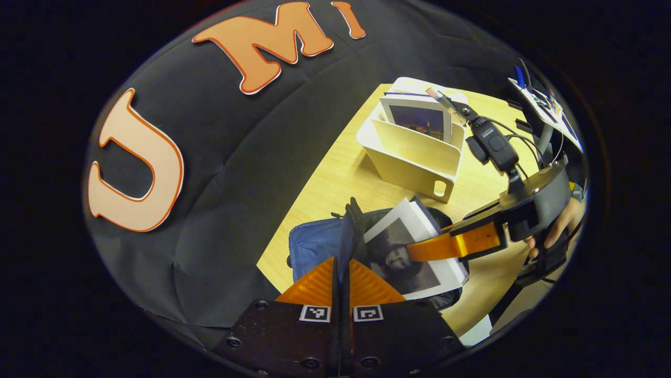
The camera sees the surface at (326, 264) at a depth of twelve centimetres.
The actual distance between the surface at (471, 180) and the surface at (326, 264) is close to forty-eight centimetres.
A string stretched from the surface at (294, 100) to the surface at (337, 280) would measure forty-eight centimetres.
